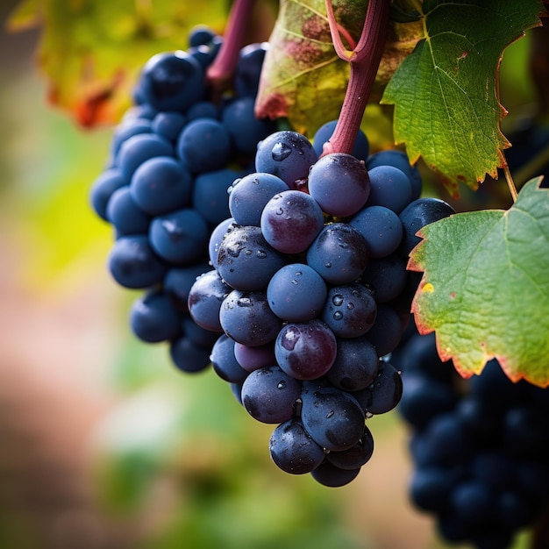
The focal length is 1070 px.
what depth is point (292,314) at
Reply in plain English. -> Point (292,314) has a depth from the camera of 26.5 cm.
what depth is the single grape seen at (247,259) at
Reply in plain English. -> The single grape seen at (247,259) has a depth from the camera of 26.8 cm.
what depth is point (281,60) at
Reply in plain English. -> Point (281,60) has a depth from the camera of 33.3 cm.
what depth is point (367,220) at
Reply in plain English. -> Point (367,220) has a depth from the camera of 27.6 cm.
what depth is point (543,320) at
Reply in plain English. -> Point (543,320) has a depth from the camera of 26.1 cm.
